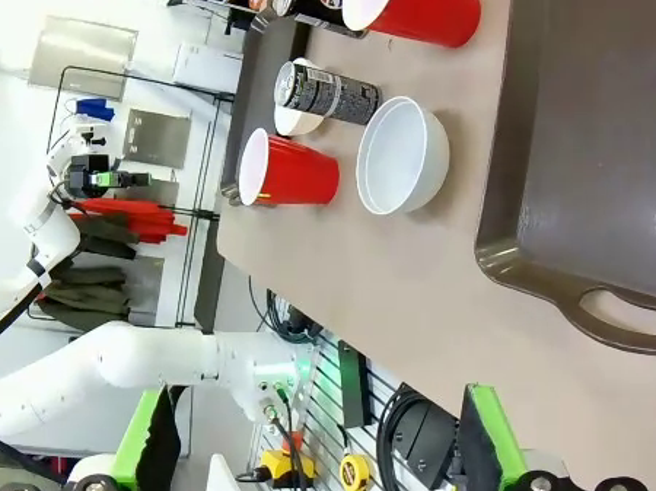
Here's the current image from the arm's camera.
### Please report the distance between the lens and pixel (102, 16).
162.6 inches.

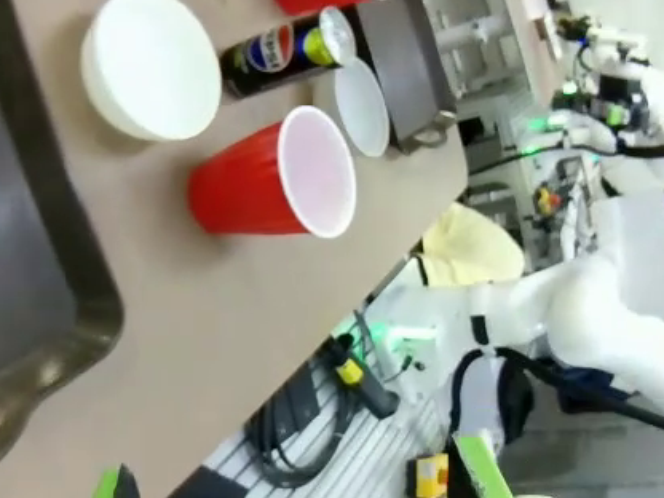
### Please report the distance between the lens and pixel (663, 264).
92.9 inches.

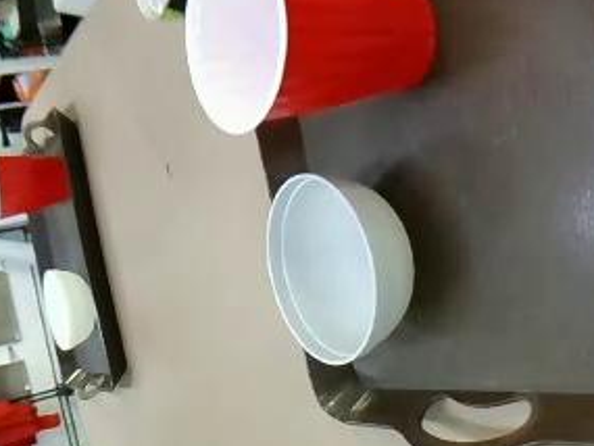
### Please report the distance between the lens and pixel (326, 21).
13.6 inches.

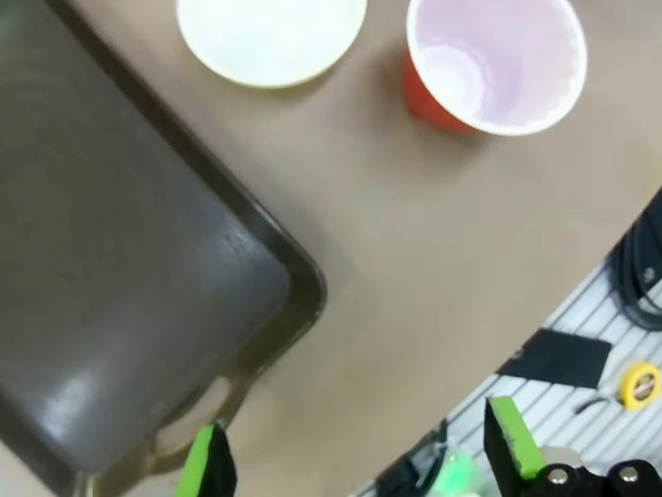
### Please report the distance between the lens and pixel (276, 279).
12.0 inches.

